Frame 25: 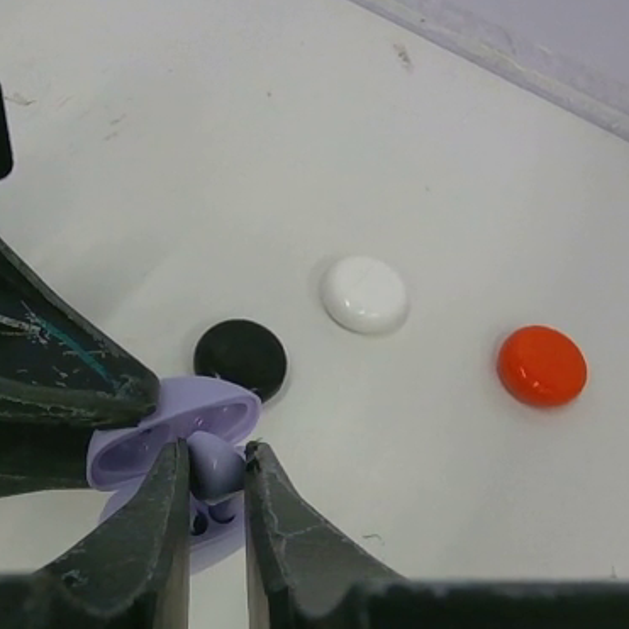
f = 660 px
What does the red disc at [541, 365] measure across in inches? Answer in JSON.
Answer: {"answer_in": 1.9}
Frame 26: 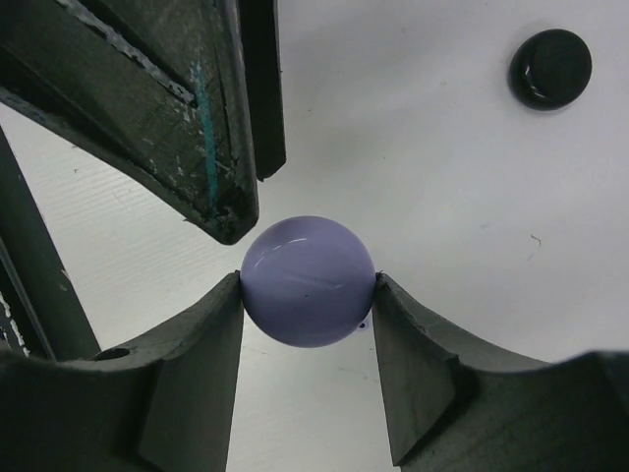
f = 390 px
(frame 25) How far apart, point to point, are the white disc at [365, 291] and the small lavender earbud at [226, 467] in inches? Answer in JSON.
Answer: {"answer_in": 10.0}
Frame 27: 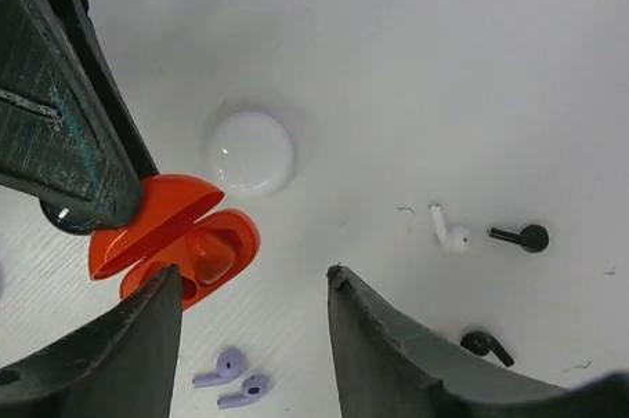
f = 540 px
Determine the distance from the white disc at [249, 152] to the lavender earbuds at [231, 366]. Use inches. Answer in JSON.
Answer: {"answer_in": 4.8}
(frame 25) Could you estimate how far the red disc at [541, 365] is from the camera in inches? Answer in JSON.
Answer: {"answer_in": 14.4}
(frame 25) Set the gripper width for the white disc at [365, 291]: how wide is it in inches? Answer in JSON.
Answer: {"answer_in": 1.9}
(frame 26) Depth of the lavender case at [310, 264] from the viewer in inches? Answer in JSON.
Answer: {"answer_in": 5.0}
